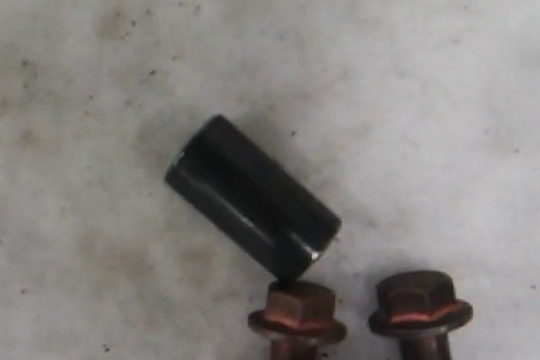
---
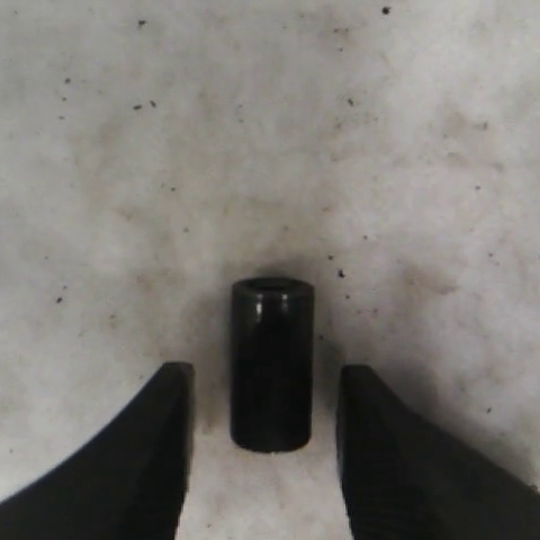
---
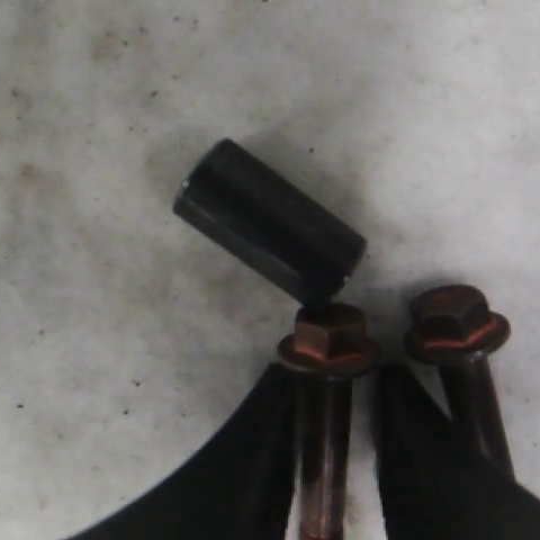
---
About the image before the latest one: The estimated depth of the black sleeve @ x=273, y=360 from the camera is 0.12 m.
